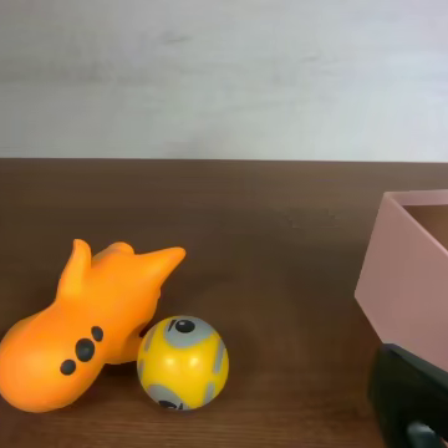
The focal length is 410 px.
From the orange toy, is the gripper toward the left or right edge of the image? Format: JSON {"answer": "right"}
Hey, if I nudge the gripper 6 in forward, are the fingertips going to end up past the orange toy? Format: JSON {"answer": true}
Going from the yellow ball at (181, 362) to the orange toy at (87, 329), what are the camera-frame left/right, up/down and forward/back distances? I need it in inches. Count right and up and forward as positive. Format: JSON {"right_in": -2.3, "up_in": 0.5, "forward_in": 0.8}
